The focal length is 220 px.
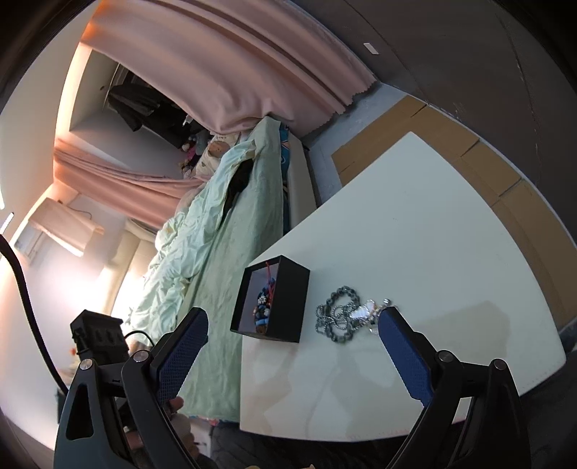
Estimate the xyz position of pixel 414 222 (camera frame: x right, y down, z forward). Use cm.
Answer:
(13.9, -3.0, 22.4)

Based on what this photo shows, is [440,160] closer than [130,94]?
Yes

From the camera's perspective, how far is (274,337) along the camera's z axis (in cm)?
26.4

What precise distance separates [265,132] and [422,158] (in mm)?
1103

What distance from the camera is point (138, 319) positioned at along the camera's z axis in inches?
44.74

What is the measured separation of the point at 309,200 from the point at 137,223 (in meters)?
2.225

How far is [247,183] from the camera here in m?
0.860

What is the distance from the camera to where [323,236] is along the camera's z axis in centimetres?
34.7

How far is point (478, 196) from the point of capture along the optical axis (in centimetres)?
16.3

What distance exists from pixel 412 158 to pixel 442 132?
74.7 centimetres

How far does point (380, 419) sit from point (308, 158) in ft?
5.382

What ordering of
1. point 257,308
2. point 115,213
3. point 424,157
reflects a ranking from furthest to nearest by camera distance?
point 115,213 → point 257,308 → point 424,157

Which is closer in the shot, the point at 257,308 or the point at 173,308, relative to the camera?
the point at 257,308

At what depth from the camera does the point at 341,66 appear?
1093mm

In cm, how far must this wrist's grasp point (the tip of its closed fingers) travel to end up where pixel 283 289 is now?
16.6

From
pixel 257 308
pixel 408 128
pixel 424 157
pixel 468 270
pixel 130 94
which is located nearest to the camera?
pixel 468 270

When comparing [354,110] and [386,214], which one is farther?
[354,110]

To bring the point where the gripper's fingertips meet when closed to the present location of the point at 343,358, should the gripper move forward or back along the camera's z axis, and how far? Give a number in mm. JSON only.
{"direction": "forward", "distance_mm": 94}

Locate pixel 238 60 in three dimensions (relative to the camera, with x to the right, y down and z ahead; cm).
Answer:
(-34.9, -122.9, 103.6)

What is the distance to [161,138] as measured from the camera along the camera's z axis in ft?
7.021

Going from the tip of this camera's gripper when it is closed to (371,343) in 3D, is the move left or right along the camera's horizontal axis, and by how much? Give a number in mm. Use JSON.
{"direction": "right", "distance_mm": 81}

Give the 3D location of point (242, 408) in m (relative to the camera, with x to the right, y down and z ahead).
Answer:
(-0.084, 0.270, 0.299)

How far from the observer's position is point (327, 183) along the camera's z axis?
4.014 feet

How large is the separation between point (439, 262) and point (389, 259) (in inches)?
2.42

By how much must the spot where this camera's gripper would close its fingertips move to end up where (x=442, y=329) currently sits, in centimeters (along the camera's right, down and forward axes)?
(13.1, 3.5, 2.3)

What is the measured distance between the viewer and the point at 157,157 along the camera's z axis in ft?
6.489

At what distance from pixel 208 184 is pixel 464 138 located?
4.698ft
